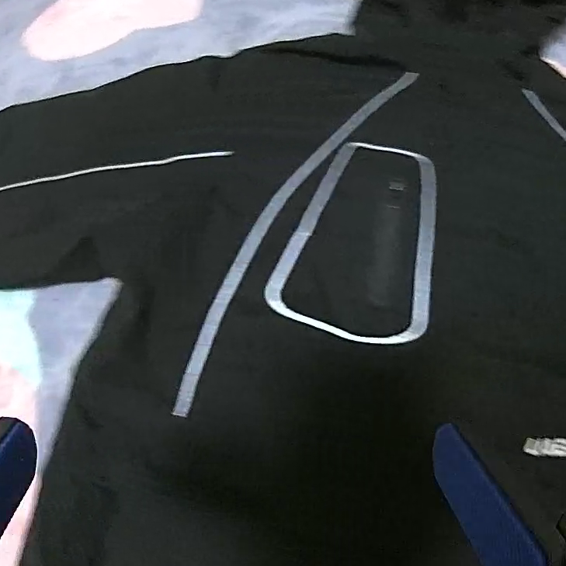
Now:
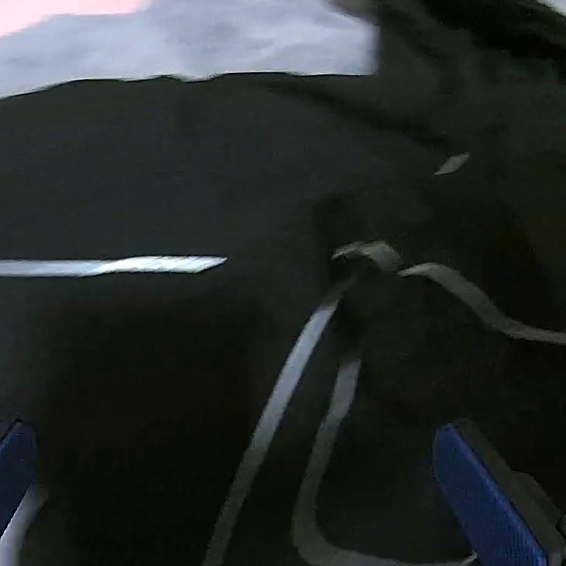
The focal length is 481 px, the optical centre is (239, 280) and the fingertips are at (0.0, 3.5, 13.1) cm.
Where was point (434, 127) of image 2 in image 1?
[391, 58]
